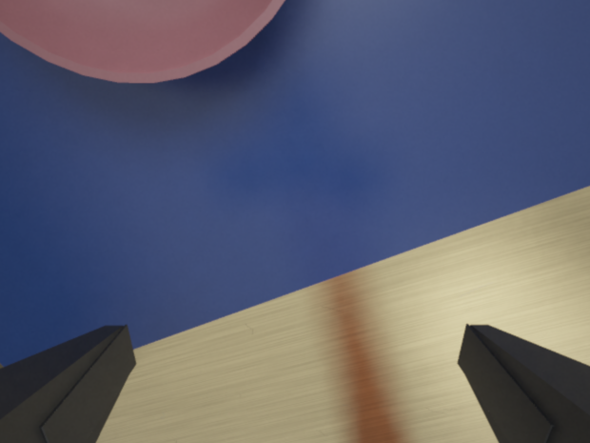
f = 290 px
Q1. From where the camera is, is the surface at (27, 291) the more distant one compared to the surface at (497, 79)?
A1. yep

Q2. Need depth of the surface at (477, 173) from the camera. Report lengths in inches. Roughly is fine. Use a full sentence.
A2. The estimated depth of the surface at (477, 173) from the camera is 6 in.

Q3. What distance is the surface at (562, 246) from the camera at? Report lengths in inches. Roughly is fine. Use a full sentence.
A3. The camera sees the surface at (562, 246) at a depth of 6 in.

